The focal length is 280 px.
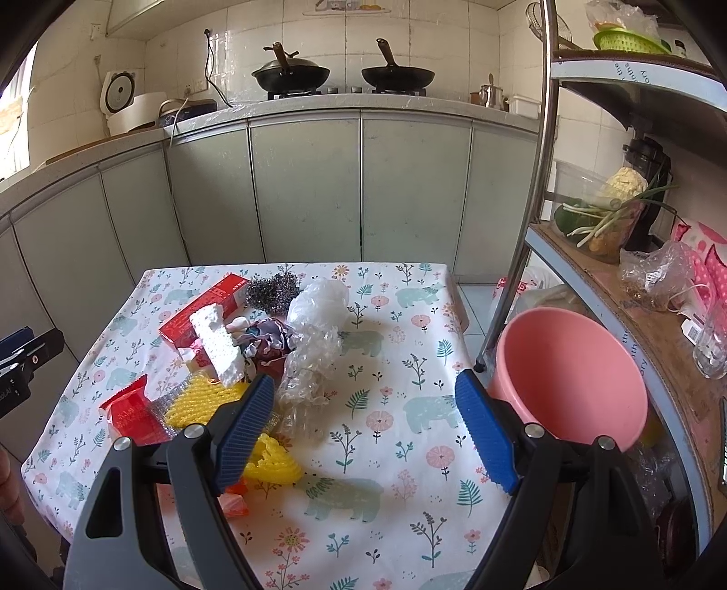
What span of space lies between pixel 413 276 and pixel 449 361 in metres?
0.155

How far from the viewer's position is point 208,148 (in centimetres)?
80.6

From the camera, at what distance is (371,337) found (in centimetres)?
30.9

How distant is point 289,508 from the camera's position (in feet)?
0.518

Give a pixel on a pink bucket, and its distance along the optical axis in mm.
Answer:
[568, 377], 340 mm

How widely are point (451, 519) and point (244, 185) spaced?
43.00 inches

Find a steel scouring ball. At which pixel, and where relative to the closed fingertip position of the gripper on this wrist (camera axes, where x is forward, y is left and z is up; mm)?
(273, 293), offset (196, 111, 44)

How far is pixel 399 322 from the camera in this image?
327mm

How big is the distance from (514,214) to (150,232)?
4.705 ft

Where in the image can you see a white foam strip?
(216, 345)

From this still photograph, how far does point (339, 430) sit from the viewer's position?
218 mm

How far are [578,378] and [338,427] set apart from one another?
36.8cm

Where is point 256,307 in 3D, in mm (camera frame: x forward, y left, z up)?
(320, 130, -9)

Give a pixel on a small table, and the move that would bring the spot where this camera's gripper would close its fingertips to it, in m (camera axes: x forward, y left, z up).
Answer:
(409,454), offset (0.069, -0.035, -0.088)

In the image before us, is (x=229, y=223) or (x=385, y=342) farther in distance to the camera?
(x=229, y=223)

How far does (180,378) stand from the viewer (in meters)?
0.249

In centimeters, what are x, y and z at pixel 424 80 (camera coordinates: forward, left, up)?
(88.1, -25.1, 91.8)

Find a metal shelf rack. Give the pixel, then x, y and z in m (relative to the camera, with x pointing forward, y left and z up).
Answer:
[536, 182], at (0.490, -0.379, 0.259)

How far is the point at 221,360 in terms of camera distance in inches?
8.02

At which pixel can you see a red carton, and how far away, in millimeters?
(205, 309), 239 millimeters

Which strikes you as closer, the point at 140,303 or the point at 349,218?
the point at 140,303

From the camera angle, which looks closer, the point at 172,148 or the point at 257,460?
the point at 257,460

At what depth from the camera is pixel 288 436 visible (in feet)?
0.686
